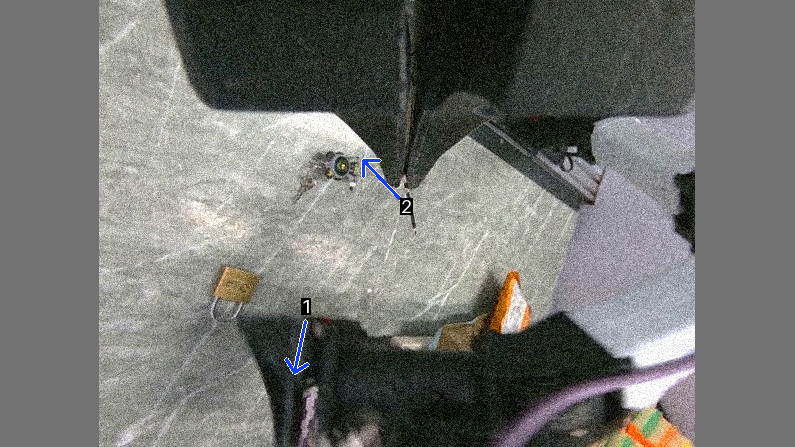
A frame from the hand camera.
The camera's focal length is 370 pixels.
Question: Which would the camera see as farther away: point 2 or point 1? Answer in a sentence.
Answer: That would be point 2.

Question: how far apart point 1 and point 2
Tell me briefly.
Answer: Somewhere around 256 millimetres.

